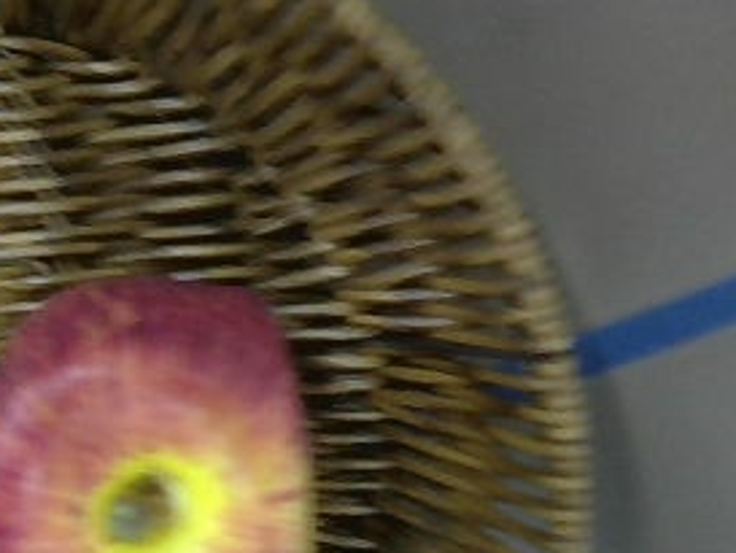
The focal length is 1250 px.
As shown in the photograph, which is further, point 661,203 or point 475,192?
point 661,203

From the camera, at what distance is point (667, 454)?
0.942 feet

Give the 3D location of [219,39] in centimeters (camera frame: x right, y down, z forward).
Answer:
(-2.9, -4.6, 24.0)

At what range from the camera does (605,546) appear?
11.40 inches

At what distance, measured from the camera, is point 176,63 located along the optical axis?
0.815 feet

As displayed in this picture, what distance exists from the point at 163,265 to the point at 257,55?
5.2 cm

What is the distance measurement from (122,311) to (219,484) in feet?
0.111

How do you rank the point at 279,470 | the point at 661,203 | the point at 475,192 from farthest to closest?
the point at 661,203 → the point at 475,192 → the point at 279,470

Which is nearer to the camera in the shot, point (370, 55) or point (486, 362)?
point (370, 55)

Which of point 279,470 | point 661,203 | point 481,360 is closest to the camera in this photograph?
point 279,470

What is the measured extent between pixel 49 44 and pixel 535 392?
118mm

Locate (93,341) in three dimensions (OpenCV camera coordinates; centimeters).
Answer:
(-4.6, 1.1, 20.8)

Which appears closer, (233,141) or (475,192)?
(475,192)

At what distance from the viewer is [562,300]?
278mm

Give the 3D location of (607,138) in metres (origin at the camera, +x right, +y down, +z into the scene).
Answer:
(0.050, -0.029, 0.273)

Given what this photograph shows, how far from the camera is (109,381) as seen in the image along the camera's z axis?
20.5 centimetres

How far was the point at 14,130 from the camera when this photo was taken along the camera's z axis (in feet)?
0.835

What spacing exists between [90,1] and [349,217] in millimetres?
68

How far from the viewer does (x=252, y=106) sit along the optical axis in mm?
251

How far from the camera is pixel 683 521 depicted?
0.290 m

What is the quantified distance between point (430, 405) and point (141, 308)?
7.4cm

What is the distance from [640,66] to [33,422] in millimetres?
147

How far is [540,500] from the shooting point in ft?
0.818
